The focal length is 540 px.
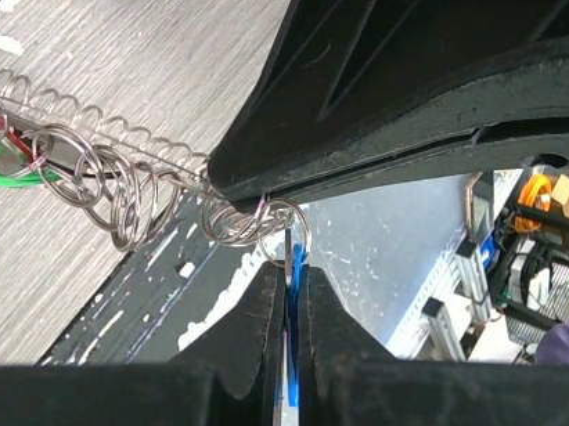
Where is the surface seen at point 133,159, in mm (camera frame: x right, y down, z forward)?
(-38, -14, 139)

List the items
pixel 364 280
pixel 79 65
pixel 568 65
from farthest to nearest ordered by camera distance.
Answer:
pixel 364 280
pixel 79 65
pixel 568 65

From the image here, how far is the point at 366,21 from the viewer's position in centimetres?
11.9

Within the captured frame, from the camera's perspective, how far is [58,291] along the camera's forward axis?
1.184ft

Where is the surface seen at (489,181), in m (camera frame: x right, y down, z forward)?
(0.325, -0.049, 0.851)

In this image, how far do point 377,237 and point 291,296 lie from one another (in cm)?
55.3

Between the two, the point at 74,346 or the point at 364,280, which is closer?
the point at 74,346

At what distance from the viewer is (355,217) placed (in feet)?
1.993

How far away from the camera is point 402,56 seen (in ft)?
0.387

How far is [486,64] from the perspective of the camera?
0.307 ft

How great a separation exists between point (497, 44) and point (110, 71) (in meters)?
0.285

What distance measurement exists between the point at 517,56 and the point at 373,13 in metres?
0.039

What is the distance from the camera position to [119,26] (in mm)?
336

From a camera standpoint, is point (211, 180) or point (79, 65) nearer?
point (211, 180)

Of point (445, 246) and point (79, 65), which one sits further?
point (445, 246)

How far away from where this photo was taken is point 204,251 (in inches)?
17.71

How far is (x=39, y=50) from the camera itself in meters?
0.306

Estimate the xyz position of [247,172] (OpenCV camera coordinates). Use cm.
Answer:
(-0.9, -1.0, 13.6)

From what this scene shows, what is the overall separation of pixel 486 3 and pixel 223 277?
0.389 m

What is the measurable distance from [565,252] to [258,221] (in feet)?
13.830

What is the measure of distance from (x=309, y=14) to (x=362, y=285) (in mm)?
556

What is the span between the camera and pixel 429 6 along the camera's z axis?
4.60 inches

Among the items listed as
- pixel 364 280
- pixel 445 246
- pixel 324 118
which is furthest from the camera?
pixel 445 246
